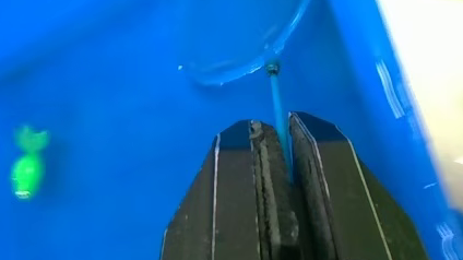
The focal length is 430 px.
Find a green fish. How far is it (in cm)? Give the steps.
Position in the image: (28, 168)
Edges: (24, 199), (33, 131)
Size in the image = sqrt((33 - 24)**2 + (199 - 131)**2) = 69 px
Real size ~ 3.6 cm
Depth = focal length * real size / size in the image = 430 * 3.6 / 69 = 22.4 cm
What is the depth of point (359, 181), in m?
0.067
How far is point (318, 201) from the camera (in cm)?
6.5
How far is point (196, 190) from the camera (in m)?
0.068
